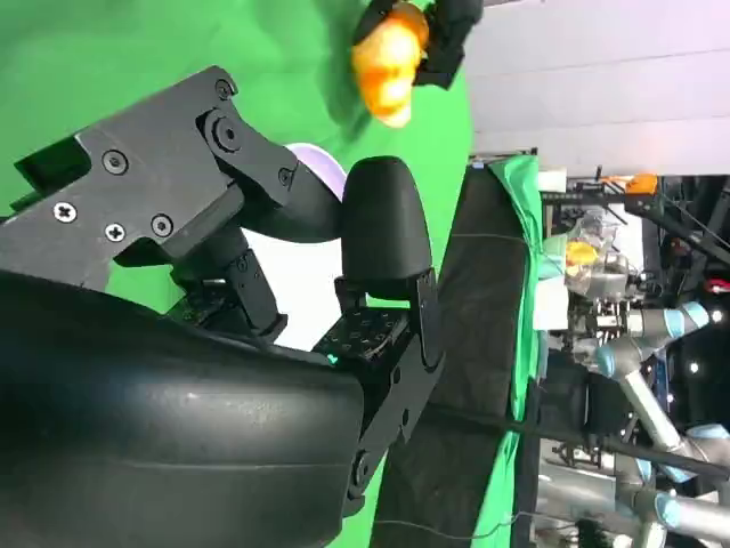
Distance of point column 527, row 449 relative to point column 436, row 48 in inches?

about 37 inches

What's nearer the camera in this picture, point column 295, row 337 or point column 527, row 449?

point column 295, row 337

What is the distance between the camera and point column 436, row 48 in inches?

about 16 inches

